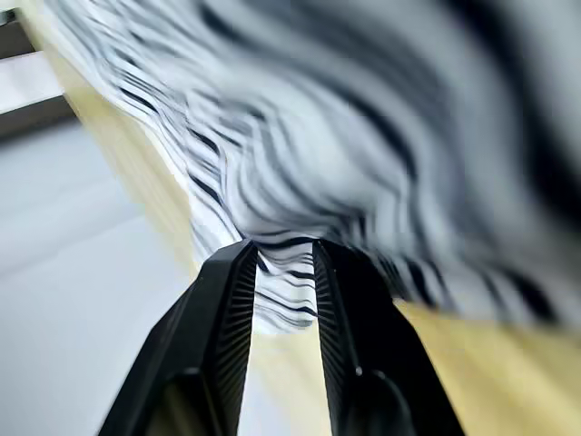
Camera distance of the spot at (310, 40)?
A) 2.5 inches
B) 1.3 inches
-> A
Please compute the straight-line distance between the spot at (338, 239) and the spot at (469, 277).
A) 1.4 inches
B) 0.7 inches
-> A
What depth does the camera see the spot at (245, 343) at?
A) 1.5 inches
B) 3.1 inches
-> B
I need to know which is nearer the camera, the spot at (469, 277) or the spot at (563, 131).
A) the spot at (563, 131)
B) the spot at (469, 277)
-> A
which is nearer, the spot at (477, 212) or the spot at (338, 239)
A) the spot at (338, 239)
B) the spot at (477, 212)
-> B
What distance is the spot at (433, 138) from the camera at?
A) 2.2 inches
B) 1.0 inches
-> A
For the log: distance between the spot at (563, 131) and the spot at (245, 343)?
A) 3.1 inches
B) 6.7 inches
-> A
